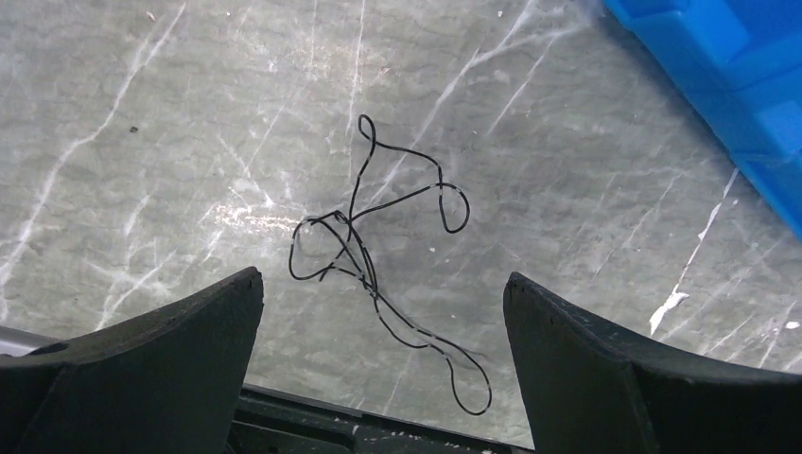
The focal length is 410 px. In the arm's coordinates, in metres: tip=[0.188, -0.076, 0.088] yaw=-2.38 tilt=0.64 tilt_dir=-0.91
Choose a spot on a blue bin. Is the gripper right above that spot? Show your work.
Blue bin: at (725, 43)
Spot straight below the gripper: (379, 225)
Error right in the image ≈ 0.131 m
Error up in the image ≈ 0.085 m
Image right, in the arm's axes = (cos(yaw), sin(yaw)) = (cos(-2.38), sin(-2.38)) = (-0.724, -0.690)
Image up, in the arm's axes = (-sin(yaw), cos(yaw)) = (0.690, -0.724)
Move = error right × image right + error up × image up = 0.131 × (-0.724, -0.690) + 0.085 × (0.690, -0.724) = (-0.036, -0.152) m
Goal = tip + move = (0.188, -0.076) + (-0.036, -0.152) = (0.152, -0.228) m
Length of the move = √((-0.036)² + (-0.152)²) = 0.156 m
Lined up (within 0.02 m)? 0.156 ≥ 0.02, so no
